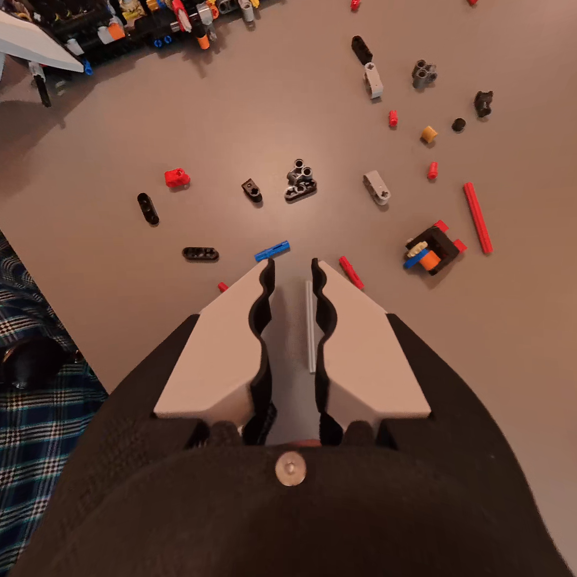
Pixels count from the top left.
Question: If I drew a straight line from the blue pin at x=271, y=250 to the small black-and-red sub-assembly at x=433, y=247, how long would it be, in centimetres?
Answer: roughly 10.3 centimetres

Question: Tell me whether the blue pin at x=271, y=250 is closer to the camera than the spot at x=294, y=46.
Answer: yes

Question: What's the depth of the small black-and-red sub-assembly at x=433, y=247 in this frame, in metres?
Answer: roughly 0.164 metres

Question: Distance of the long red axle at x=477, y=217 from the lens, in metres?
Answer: roughly 0.163 metres

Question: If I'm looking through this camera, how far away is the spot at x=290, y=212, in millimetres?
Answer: roughly 178 millimetres

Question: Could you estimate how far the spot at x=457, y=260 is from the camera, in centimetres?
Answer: roughly 16.4 centimetres

